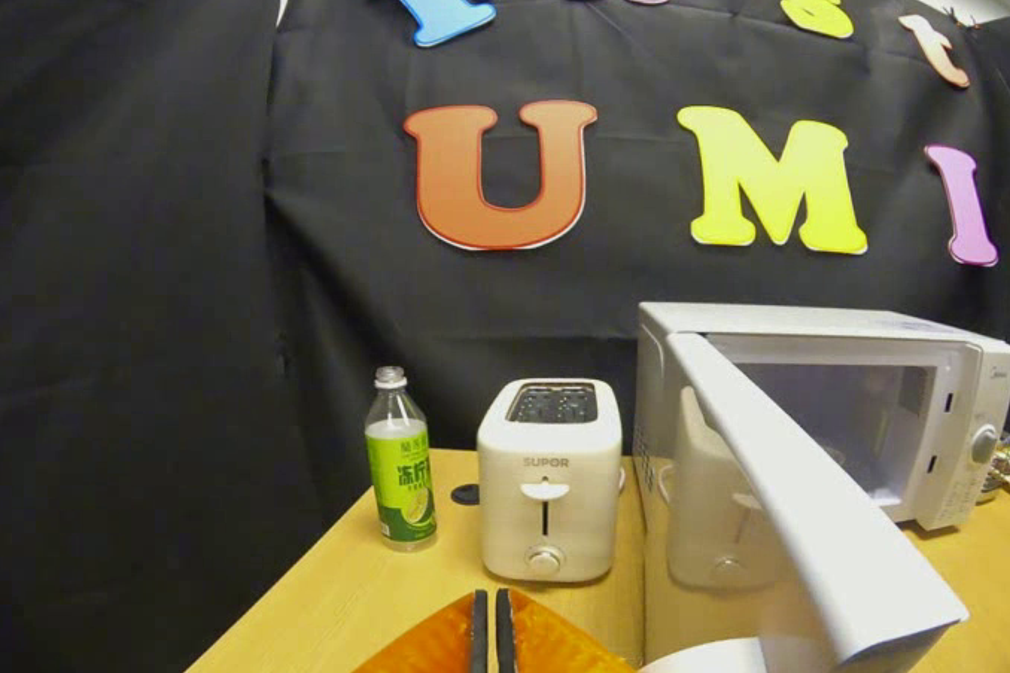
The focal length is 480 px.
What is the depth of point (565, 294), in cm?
67.4
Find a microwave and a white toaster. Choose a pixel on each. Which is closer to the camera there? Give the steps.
Microwave: at (827, 581), depth ~ 7.8 cm
White toaster: at (548, 428), depth ~ 36.0 cm
Depths: 7.8 < 36.0
Closer to the camera: microwave
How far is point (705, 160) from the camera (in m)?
0.619
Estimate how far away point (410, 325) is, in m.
0.692
